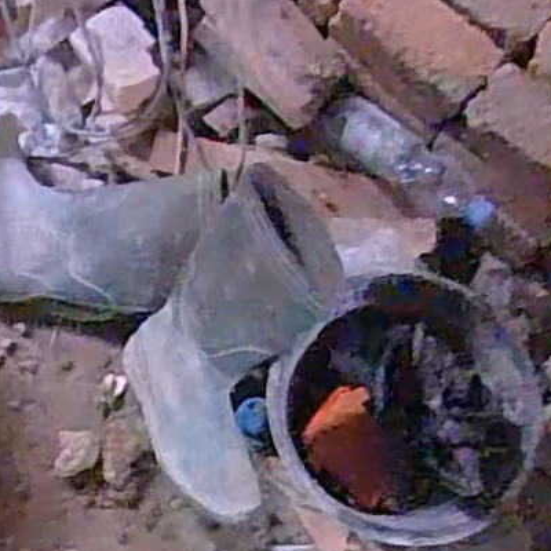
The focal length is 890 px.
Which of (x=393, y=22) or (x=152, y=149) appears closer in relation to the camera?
(x=393, y=22)

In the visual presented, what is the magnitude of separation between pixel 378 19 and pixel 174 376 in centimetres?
47.2

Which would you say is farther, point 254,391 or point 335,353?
point 254,391

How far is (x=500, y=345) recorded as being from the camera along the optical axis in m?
0.968

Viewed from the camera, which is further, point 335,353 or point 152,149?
point 152,149

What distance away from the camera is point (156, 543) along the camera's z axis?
106.1cm

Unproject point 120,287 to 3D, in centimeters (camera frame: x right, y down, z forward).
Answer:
(-19.3, 1.5, 110.0)

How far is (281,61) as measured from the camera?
1069 millimetres

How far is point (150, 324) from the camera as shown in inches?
42.10

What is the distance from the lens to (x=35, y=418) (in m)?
1.098

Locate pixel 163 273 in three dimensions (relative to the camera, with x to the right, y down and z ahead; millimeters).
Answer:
(-137, -2, 1077)

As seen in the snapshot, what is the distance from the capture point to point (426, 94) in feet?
3.314

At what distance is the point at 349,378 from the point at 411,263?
0.466 ft

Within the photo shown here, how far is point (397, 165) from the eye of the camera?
1.084 m

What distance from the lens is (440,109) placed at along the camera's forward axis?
1013 millimetres

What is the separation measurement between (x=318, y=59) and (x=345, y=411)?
409 millimetres

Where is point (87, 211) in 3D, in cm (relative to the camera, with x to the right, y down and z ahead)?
(-23.9, -8.1, 111.4)

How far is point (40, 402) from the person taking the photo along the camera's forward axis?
1.103 meters

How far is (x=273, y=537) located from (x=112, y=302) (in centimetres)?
34.2

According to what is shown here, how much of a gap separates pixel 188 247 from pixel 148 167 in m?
0.136

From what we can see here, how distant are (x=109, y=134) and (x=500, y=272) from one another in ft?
1.714
